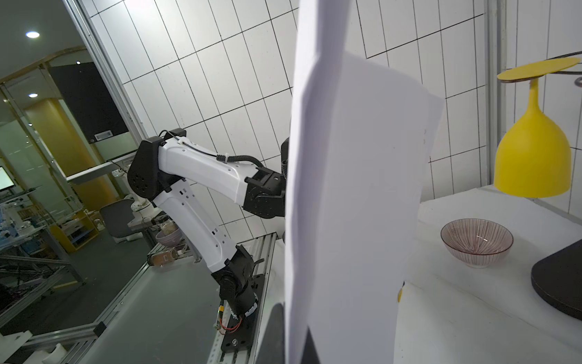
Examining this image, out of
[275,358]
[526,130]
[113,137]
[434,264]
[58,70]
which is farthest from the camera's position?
[113,137]

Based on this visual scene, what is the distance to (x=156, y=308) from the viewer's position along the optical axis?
66.9 centimetres

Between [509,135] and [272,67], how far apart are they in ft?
1.779

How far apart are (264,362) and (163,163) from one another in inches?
16.86

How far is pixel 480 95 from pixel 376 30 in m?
0.350

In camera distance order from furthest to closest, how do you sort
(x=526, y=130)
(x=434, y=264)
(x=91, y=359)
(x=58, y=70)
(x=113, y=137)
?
(x=113, y=137) → (x=58, y=70) → (x=91, y=359) → (x=434, y=264) → (x=526, y=130)

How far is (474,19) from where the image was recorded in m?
0.618

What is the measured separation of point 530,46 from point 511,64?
5.8cm

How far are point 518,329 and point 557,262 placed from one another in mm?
153

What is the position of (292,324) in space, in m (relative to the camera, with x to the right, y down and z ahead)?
(0.000, 0.041, 0.072)

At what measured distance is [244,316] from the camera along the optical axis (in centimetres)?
52.9

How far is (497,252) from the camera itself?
0.432 metres

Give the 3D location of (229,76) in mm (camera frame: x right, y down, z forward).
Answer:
(-180, -284, 669)

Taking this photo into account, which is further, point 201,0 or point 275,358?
point 201,0

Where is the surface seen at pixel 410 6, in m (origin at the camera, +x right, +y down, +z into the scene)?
(0.312, -0.428, 0.614)

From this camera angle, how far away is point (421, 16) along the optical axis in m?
0.620

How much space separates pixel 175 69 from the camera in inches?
26.20

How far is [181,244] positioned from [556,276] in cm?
102.4

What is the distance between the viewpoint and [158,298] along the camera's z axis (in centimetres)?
70.9

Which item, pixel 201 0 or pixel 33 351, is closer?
pixel 201 0

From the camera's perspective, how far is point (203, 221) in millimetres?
477

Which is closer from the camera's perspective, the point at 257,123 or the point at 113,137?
the point at 257,123

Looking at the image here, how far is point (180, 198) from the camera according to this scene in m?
0.457
